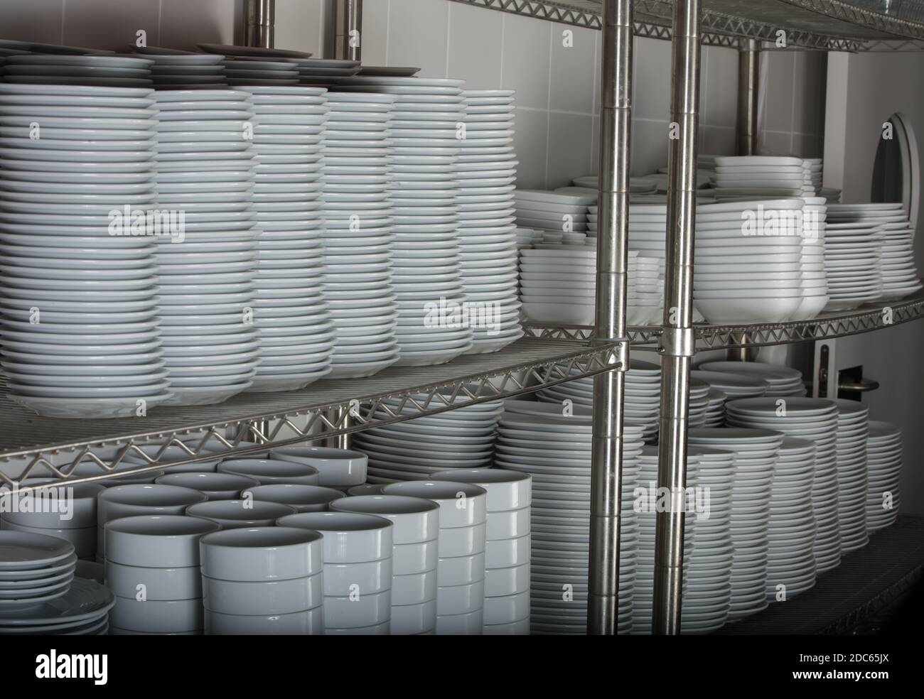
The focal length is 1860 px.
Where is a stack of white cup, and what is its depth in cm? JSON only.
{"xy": [504, 545], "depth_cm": 203.2}
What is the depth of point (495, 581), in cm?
202.8
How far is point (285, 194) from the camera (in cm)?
174.7
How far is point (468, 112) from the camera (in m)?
2.010
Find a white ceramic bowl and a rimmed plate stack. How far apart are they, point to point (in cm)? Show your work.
White ceramic bowl: pixel (261, 554), depth ~ 169.7 cm
Rimmed plate stack: pixel (207, 242), depth ~ 165.2 cm
Offset across the image ~ 28.6 cm
Depth offset = 169.7 - 165.2 = 4.5 cm
Total distance = sqrt(offset across the image**2 + depth offset**2) = sqrt(28.6**2 + 4.5**2) = 29.0 cm
